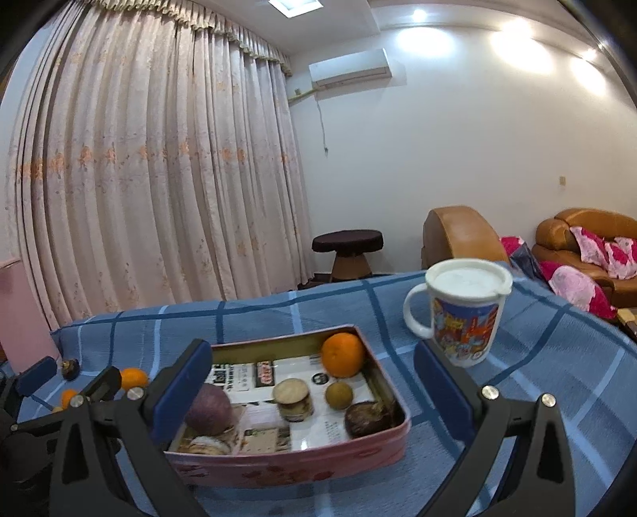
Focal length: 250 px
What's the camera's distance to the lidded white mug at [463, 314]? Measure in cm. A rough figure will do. about 19 cm
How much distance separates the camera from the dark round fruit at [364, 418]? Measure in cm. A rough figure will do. about 16 cm
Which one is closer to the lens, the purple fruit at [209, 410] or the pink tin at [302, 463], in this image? the pink tin
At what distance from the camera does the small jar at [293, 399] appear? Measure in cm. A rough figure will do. about 19 cm
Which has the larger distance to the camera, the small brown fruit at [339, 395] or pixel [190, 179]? pixel [190, 179]
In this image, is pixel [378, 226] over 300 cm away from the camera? no
